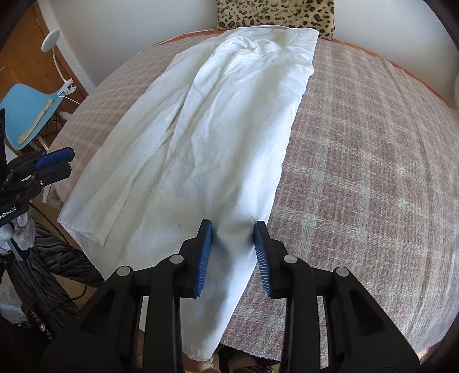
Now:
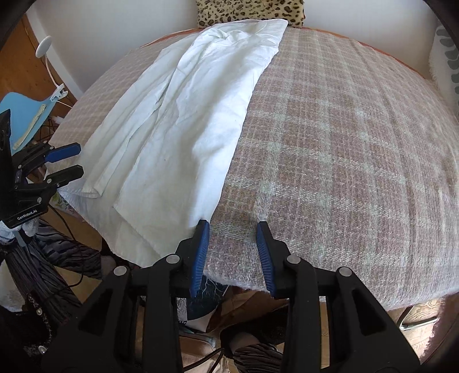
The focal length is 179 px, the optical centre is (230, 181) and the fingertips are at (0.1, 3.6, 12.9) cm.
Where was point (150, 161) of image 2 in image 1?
[161, 224]
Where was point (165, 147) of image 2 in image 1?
[179, 210]
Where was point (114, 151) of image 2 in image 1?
[116, 191]
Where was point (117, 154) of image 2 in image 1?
[120, 197]
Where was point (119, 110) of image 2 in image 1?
[122, 133]
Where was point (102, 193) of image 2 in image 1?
[104, 242]
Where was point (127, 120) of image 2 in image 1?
[131, 150]
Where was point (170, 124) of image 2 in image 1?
[184, 174]
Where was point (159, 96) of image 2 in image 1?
[170, 122]
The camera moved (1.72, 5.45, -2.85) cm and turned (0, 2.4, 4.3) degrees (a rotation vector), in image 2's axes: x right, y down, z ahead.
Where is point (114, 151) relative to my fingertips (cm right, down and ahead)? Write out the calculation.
Match in image 1: (116, 191)
Lens distortion: too large to triangulate
Estimated depth ~ 16.2 cm
Right of the camera ~ -12.5 cm
Down from the camera ~ -3.3 cm
From the fingertips = (right, down, depth) - fingertips = (-12.5, -3.3, 16.2) - (0.1, 3.6, 12.9) = (-12.6, -6.9, 3.3) cm
Is that point where the fingertips would close? no
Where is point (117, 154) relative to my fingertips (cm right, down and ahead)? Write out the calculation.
Match in image 1: (120, 197)
Lens distortion: too large to triangulate
Estimated depth ~ 15.7 cm
Right of the camera ~ -11.8 cm
Down from the camera ~ -2.9 cm
From the fingertips = (right, down, depth) - fingertips = (-11.8, -2.9, 15.7) - (0.1, 3.6, 12.9) = (-11.9, -6.5, 2.8) cm
Is that point where the fingertips would close? no
